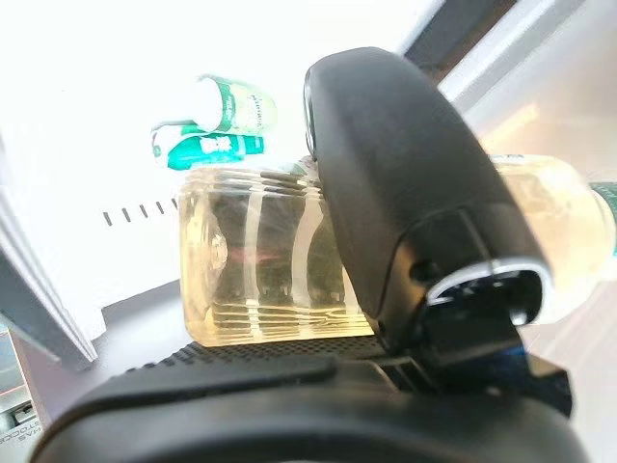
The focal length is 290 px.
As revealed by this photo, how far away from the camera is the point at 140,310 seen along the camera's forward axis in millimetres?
548

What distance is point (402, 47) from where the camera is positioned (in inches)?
12.94

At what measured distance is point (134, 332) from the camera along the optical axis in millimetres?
529

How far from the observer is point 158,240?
21.04 inches

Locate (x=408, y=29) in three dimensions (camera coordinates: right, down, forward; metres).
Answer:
(0.112, -0.212, 0.316)

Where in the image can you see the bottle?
(261,261)

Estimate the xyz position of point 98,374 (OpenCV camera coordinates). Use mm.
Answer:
(-334, 240, 480)

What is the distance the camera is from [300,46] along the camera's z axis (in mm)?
397

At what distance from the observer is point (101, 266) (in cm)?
47.6

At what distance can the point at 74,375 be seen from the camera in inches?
18.37

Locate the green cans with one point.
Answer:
[227, 126]

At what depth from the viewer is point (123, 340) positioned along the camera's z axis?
20.31 inches
